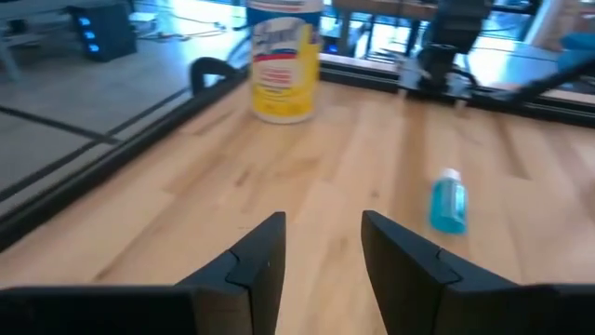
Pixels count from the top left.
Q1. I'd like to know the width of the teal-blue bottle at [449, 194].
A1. 3.8 centimetres

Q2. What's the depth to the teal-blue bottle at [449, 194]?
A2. 33.0 centimetres

